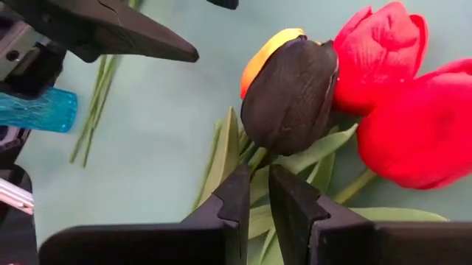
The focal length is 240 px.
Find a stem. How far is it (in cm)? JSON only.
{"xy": [367, 176], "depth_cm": 10.2}
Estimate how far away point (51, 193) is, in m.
0.34
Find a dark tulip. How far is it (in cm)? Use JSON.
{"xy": [285, 109], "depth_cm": 8.6}
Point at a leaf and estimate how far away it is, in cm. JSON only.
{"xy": [296, 162], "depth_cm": 11.4}
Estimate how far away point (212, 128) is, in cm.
17.0
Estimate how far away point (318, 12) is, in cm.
13.5
